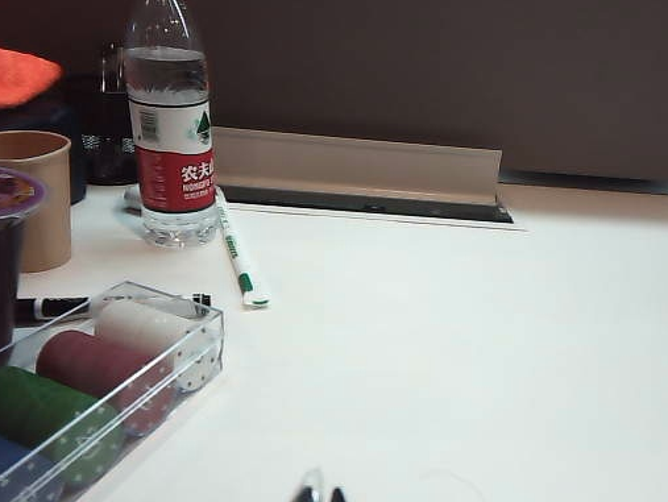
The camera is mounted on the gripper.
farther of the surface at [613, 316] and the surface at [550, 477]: surface at [613, 316]
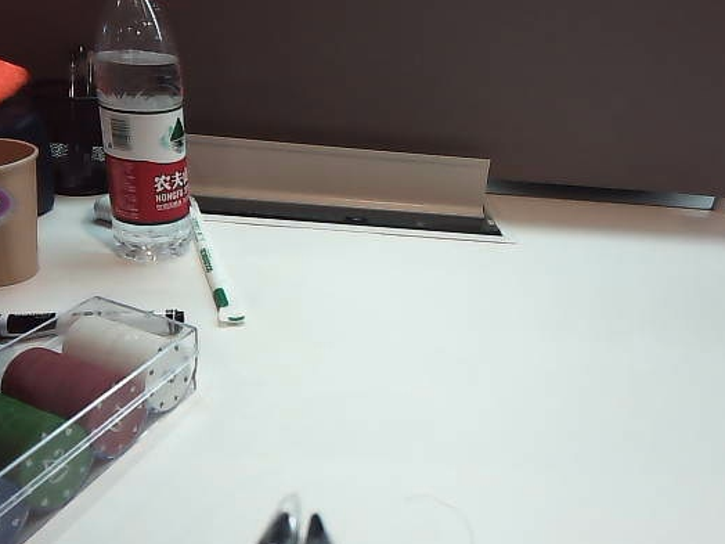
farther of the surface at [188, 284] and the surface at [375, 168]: surface at [375, 168]
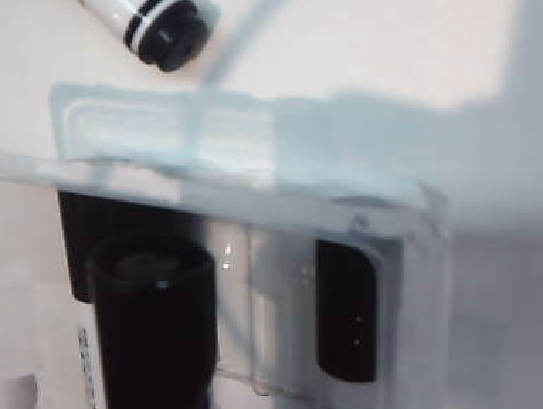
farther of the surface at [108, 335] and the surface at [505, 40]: surface at [505, 40]
